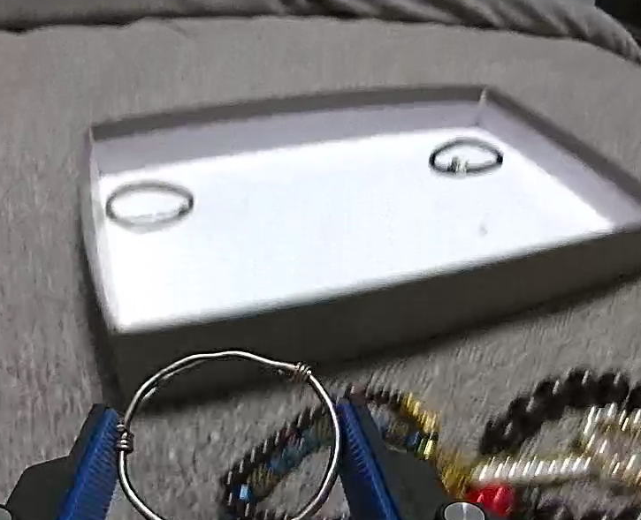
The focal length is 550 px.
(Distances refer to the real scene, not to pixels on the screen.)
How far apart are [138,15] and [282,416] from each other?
0.656 metres

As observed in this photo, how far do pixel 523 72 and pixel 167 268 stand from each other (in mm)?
543

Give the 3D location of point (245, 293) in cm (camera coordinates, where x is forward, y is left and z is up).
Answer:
(23.1, 3.2, -1.4)

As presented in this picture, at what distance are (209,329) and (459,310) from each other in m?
0.100

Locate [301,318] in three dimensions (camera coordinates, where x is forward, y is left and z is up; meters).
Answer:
(0.180, 0.006, -0.019)

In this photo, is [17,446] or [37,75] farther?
[37,75]

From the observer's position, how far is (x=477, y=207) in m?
0.307

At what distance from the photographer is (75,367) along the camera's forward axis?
186 millimetres

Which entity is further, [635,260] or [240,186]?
[240,186]

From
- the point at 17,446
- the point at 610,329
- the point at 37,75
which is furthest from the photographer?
the point at 37,75

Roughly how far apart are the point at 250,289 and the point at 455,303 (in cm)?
8.7

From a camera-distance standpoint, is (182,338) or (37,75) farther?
(37,75)

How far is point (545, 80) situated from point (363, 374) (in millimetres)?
544

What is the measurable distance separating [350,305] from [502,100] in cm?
27.1

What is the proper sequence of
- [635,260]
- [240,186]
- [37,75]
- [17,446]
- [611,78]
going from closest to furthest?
[17,446] < [635,260] < [240,186] < [37,75] < [611,78]

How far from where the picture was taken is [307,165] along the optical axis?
0.335m

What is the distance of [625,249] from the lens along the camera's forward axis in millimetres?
243

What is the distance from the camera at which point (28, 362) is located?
0.603 ft

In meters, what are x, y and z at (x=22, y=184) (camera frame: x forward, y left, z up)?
(0.288, 0.176, 0.047)

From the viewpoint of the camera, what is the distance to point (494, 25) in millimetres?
820

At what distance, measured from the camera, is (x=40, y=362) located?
185mm

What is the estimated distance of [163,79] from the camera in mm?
465

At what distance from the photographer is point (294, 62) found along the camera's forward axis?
530 mm
